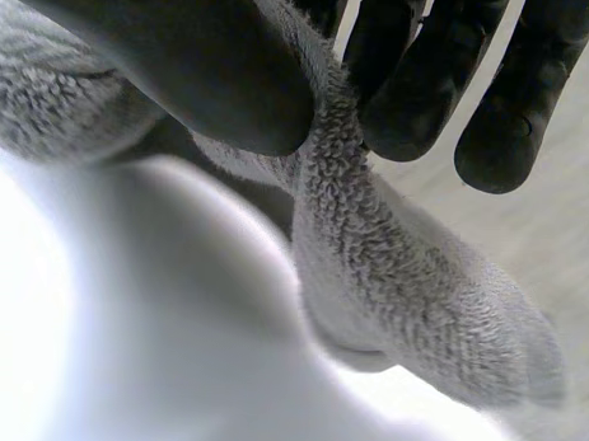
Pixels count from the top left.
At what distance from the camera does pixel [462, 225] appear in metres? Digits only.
0.572

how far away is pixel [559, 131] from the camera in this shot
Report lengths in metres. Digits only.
0.507

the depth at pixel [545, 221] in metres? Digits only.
0.523

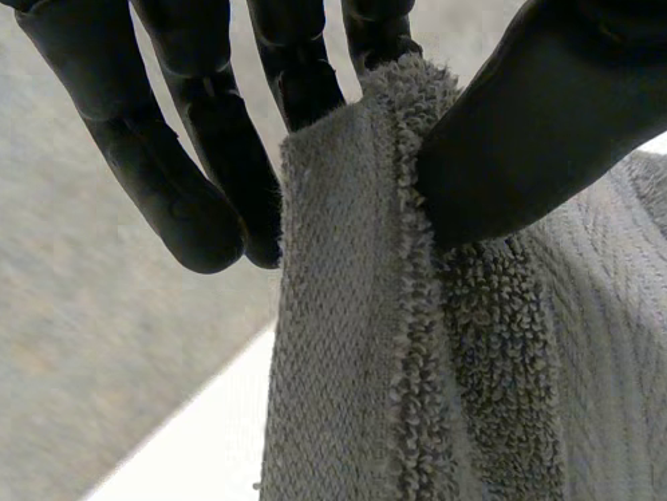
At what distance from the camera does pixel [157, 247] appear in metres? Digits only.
0.596

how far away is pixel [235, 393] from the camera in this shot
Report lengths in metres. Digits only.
0.551

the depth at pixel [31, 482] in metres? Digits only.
0.542

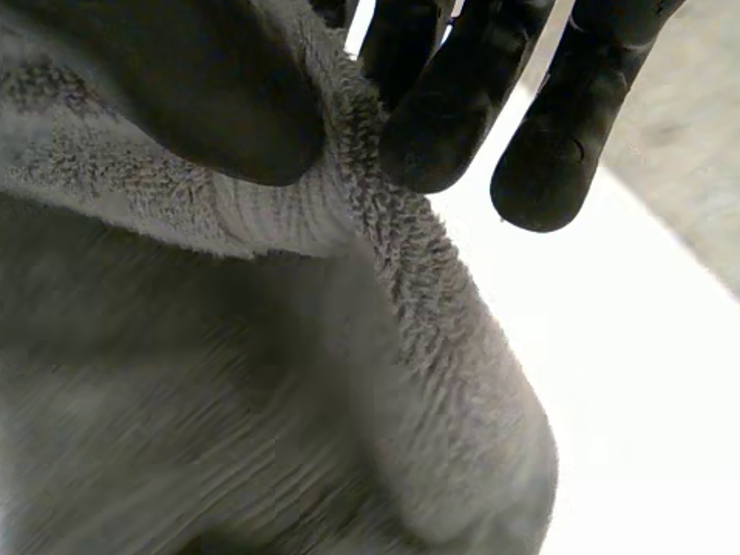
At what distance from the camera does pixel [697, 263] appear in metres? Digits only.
0.640

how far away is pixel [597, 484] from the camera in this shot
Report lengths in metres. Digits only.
0.357

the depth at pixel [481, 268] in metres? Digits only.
0.453

